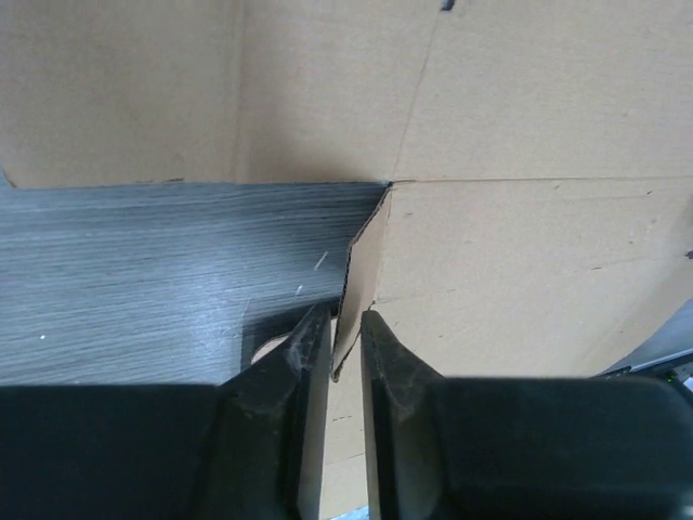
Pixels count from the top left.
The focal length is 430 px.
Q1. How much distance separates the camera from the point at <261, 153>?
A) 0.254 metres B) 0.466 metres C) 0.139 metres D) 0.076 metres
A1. C

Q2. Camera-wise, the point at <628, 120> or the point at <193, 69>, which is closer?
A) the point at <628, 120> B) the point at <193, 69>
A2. B

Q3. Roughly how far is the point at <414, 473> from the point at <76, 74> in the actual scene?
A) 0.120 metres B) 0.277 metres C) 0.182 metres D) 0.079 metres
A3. A

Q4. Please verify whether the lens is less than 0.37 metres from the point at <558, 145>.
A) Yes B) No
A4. A

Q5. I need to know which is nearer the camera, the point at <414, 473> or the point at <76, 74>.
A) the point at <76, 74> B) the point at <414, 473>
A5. B

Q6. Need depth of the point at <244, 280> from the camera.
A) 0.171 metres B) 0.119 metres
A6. A

